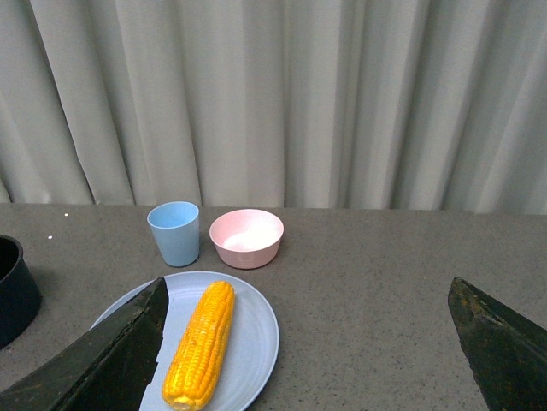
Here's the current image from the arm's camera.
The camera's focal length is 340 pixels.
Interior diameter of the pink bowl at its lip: 11.4 centimetres
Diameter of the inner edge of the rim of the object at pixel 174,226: 7.2 centimetres
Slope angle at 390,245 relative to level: 0 deg
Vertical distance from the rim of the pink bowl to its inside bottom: 4.3 centimetres
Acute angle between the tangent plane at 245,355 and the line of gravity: 87 deg
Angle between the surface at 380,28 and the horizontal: 87 deg
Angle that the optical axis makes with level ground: 30 deg
